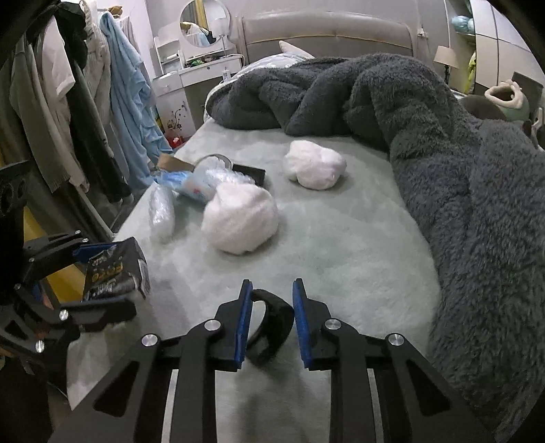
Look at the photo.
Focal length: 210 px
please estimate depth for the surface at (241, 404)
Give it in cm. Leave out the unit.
9.2

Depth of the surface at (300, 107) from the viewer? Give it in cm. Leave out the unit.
33.6

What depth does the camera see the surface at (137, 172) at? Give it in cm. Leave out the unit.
105.7

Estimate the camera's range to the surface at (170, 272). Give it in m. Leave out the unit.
0.177

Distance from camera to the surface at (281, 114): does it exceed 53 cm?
Nope.

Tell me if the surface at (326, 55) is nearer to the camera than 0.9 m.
Nope.

